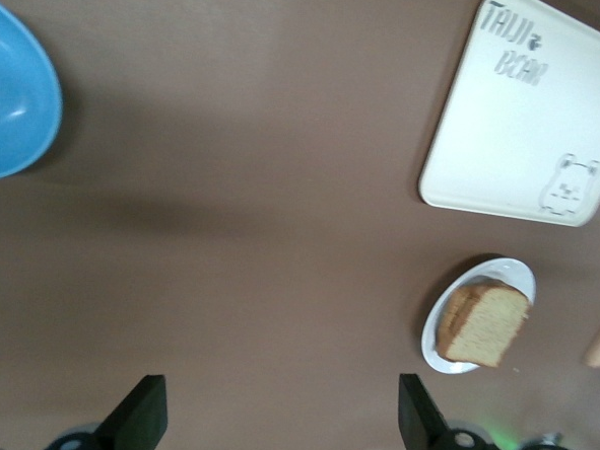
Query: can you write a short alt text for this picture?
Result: a robot gripper's view of a brown table with sliced bread on a small white dish, a white tray with a bear drawing and part of a blue bowl.
Query: Camera-to-spot at (460, 269) range? [centimetres]
Result: 60.7
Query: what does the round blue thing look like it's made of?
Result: probably shiny plastic
Query: Give me the direct distance from the spot at (199, 179) to the spot at (484, 326). [centimetres]
Result: 47.2
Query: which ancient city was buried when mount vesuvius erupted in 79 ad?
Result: pompeii was buried by the eruption, along with nearby herculaneum.
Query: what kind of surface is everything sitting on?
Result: a smooth brownish tabletop
